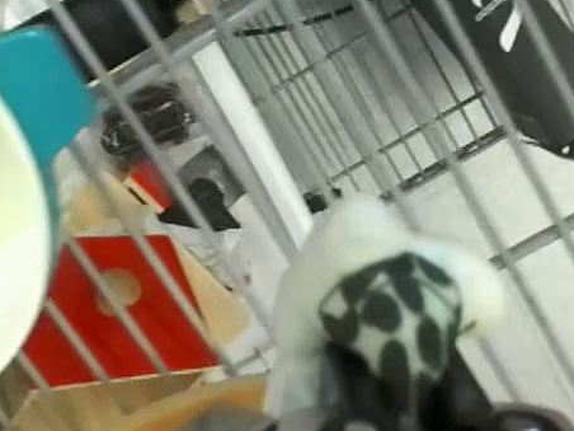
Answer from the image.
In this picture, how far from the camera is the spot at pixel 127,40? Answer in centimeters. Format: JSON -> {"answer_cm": 65.0}
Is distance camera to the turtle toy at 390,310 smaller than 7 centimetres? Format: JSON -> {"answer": false}
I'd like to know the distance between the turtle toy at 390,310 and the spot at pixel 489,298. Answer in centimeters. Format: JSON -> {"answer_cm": 2.4}
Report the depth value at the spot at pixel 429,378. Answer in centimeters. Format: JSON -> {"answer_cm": 14.8}
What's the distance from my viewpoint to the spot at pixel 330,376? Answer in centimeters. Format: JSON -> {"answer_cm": 15.5}
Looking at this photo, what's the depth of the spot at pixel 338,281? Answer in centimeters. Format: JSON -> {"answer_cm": 16.2}
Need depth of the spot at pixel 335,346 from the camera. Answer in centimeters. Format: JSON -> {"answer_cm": 16.1}
